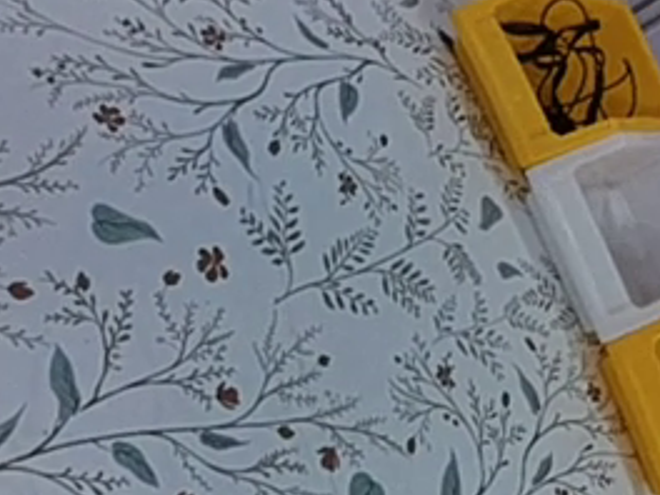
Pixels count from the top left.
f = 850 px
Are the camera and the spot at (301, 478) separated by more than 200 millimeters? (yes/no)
yes
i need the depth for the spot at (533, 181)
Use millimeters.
525 millimeters
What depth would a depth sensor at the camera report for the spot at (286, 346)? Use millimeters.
383 millimeters
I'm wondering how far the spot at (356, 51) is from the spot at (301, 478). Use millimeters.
271 millimeters
